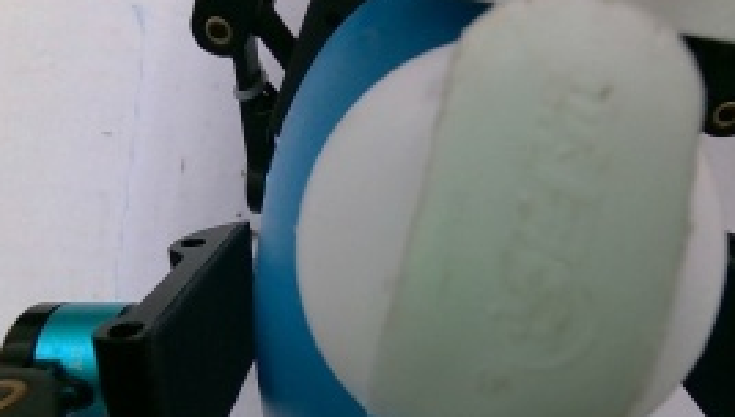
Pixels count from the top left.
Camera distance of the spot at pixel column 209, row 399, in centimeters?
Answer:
Close to 9.6 centimeters.
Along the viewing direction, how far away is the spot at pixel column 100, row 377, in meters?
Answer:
Close to 0.082 meters.
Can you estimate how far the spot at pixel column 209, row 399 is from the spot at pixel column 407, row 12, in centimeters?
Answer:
They're about 6.6 centimeters apart.
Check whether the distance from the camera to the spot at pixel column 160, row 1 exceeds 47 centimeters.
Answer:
No.
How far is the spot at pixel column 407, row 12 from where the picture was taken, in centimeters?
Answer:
The spot at pixel column 407, row 12 sits about 8.1 centimeters away.
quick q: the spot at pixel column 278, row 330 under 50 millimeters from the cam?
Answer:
No.
